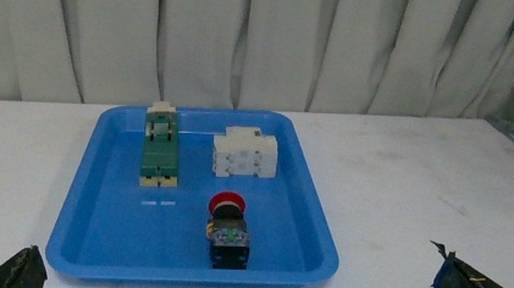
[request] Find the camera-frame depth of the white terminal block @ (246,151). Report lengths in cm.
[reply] ~57.5 centimeters
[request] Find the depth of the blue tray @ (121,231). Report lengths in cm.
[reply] ~50.2 centimeters
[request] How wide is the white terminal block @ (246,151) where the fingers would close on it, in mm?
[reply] ~73 millimeters
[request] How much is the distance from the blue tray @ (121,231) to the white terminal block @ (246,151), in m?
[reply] ~0.175 meters
